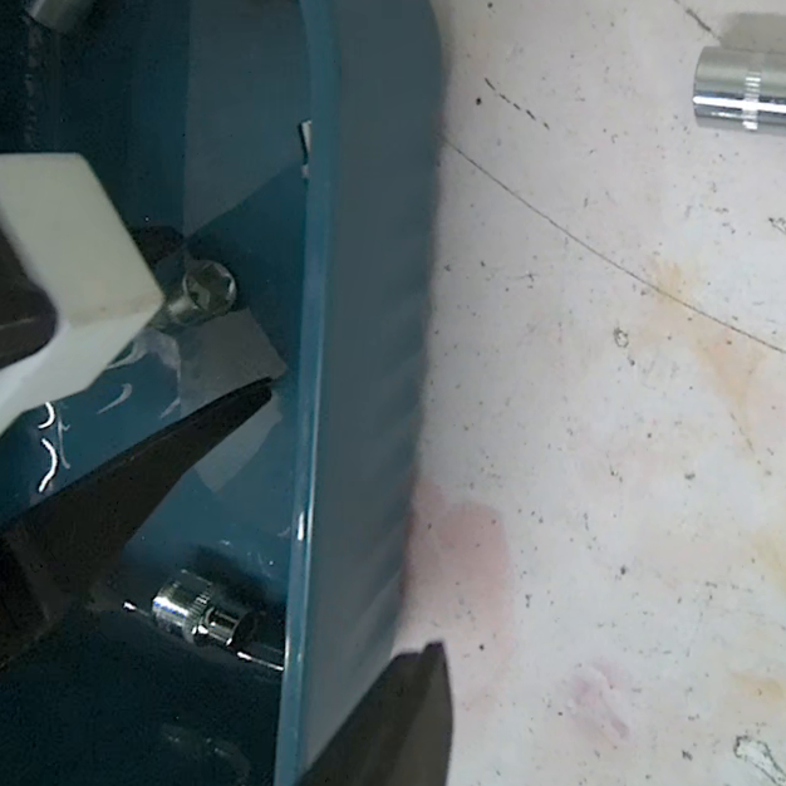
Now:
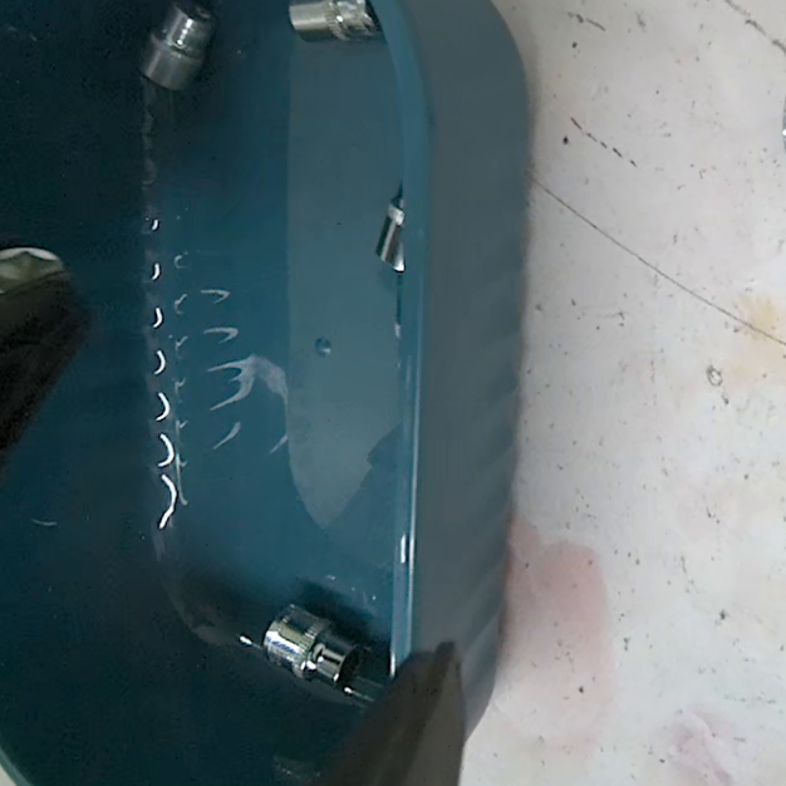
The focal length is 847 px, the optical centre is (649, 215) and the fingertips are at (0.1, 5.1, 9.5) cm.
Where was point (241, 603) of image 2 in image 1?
[127, 569]
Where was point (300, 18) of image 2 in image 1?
out of view
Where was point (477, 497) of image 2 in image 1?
[380, 459]
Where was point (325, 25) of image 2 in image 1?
out of view
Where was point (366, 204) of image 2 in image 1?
[267, 159]
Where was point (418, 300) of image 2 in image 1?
[323, 260]
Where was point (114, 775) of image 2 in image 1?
out of view
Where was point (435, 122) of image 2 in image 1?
[345, 78]
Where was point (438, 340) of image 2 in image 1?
[343, 302]
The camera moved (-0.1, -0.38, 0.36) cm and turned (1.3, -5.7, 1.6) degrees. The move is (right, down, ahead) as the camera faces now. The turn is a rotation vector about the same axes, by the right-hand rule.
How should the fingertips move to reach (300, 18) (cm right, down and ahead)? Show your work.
In image 1: out of view, so can't triangulate
Depth by eye ≈ 23.0 cm
Right of the camera ≈ -9.5 cm
Down from the camera ≈ -5.0 cm
From the fingertips = (right, down, depth) - fingertips = (-9.5, -5.0, 23.0) - (0.1, 5.1, 9.5) = (-9.6, -10.1, 13.5) cm
Between the fingers? no
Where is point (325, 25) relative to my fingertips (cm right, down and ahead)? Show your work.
In image 1: out of view, so can't triangulate
Depth by eye ≈ 22.9 cm
Right of the camera ≈ -8.8 cm
Down from the camera ≈ -4.8 cm
From the fingertips = (right, down, depth) - fingertips = (-8.8, -4.8, 22.9) - (0.1, 5.1, 9.5) = (-8.9, -9.9, 13.4) cm
Between the fingers? no
